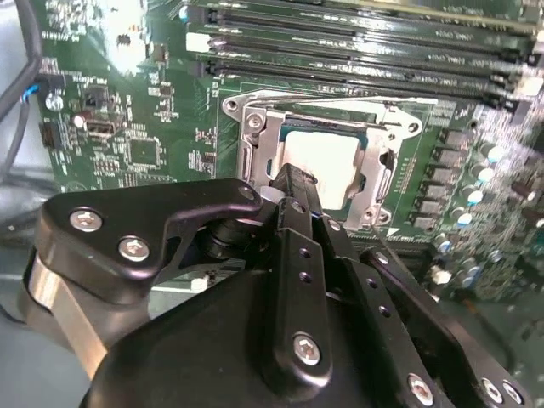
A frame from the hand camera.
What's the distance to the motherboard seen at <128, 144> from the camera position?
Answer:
17.9 centimeters
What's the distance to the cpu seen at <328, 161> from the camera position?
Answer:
17.7 centimeters
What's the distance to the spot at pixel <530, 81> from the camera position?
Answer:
14.9 centimeters
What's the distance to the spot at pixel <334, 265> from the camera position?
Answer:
10.5 centimeters
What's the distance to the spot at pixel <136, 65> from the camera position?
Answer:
16.0 centimeters
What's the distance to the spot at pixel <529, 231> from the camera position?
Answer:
21.2 centimeters
